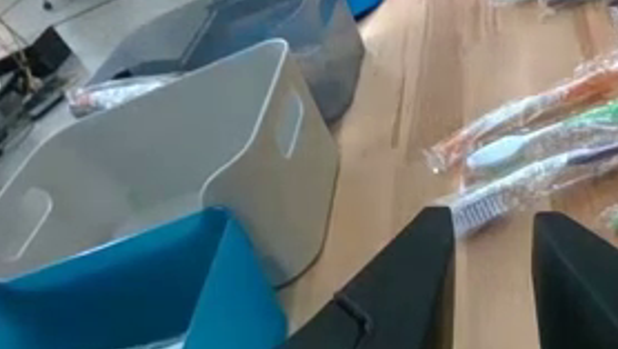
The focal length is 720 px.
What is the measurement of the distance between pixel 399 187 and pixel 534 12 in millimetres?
173

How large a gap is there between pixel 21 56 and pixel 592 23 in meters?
5.043

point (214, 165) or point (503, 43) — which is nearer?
point (503, 43)

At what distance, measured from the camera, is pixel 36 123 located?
15.086 feet

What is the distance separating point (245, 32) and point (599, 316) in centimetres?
66.1

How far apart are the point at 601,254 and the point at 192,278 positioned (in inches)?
12.31

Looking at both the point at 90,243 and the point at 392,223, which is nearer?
the point at 392,223

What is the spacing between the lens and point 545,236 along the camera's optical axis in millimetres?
94

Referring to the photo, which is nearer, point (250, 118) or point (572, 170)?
point (572, 170)

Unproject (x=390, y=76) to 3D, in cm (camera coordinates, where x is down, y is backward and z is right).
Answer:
(-7.1, -51.6, 5.9)

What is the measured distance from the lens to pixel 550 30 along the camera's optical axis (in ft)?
1.461

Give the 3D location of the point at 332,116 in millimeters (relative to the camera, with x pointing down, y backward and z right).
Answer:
(-41, -512, 18)

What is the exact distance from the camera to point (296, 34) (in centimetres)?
48.3

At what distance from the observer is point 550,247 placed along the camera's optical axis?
3.52 inches

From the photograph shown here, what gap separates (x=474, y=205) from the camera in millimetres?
348

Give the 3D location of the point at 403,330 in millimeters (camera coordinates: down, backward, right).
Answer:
(15, -69, 9)

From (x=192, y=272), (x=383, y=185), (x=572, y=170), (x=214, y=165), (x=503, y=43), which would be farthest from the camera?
(x=214, y=165)

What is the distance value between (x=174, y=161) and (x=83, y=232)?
0.076m

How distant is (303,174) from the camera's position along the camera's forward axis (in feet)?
1.355

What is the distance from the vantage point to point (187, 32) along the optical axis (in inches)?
29.82

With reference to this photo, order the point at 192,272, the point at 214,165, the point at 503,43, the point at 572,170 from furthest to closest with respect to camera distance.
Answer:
the point at 214,165
the point at 503,43
the point at 192,272
the point at 572,170

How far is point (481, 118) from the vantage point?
1.335 feet

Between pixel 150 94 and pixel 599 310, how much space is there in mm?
450
